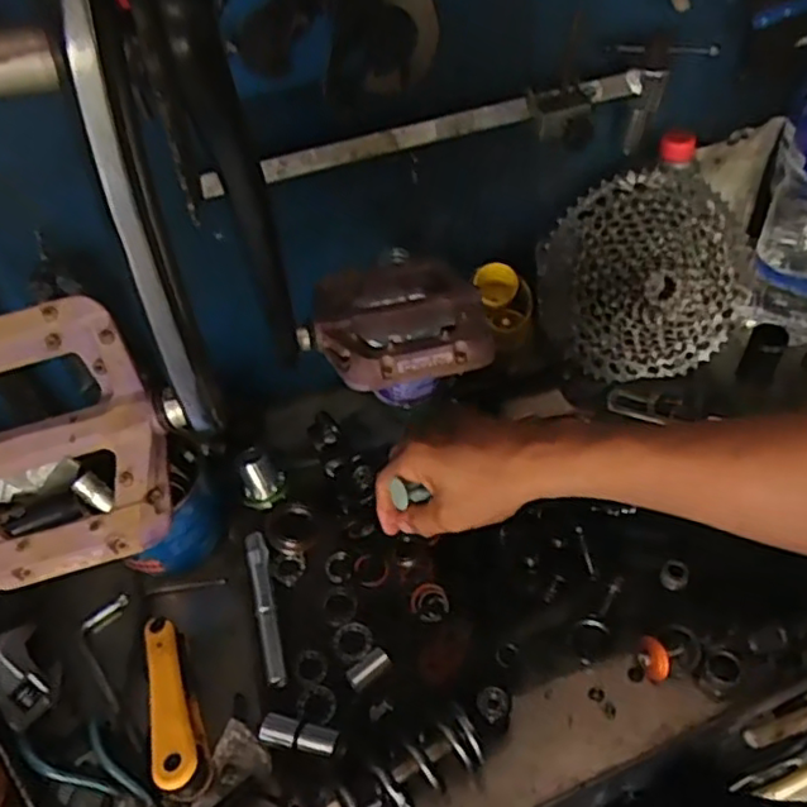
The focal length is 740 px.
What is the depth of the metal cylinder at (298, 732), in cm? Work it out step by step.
Opposite edges: (259, 726), (335, 746)
Actual size parallel to the image plane: about 5.5 cm
Size in pixels = sqrt((335 - 259)^2 + (746 - 726)^2) = 79 px
Depth = focal length * actual size / size in pixels = 740 * 5.5 / 79 = 51.5 cm
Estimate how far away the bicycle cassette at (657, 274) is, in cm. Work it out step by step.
Opposite edges: (641, 169), (641, 380)
Actual size parallel to the image plane: about 19.5 cm
Size in pixels = 380 - 169 = 211 px
Depth = focal length * actual size / size in pixels = 740 * 19.5 / 211 = 68.4 cm
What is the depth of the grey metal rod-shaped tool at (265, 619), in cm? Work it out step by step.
Opposite edges: (254, 532), (276, 687)
Actual size parallel to the image plane: about 12.7 cm
Size in pixels = sqrt((276 - 254)^2 + (687 - 532)^2) = 157 px
Depth = focal length * actual size / size in pixels = 740 * 12.7 / 157 = 59.9 cm
